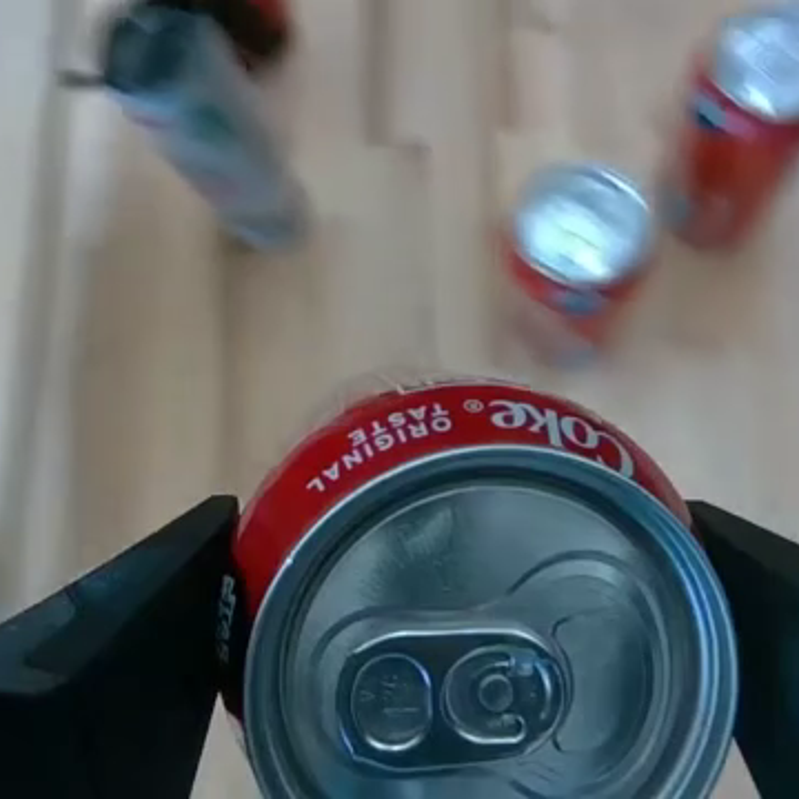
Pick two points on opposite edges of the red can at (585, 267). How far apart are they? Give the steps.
Physical size ≈ 5.9 cm
Opposite edges: (508, 229), (633, 291)
Size in pixels = √((633 − 508)² + (291 − 229)²) = 140 px
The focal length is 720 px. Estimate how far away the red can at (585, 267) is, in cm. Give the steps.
Distance from the camera = focal length × physical size / size in pixels = 720 × 5.9 / 140 = 30.3 cm
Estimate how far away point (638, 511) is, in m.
0.076
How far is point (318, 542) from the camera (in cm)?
7.5
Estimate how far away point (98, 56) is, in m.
0.319
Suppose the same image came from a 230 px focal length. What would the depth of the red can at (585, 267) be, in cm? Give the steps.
Distance from the camera = focal length × physical size / size in pixels = 230 × 5.9 / 140 = 9.7 cm
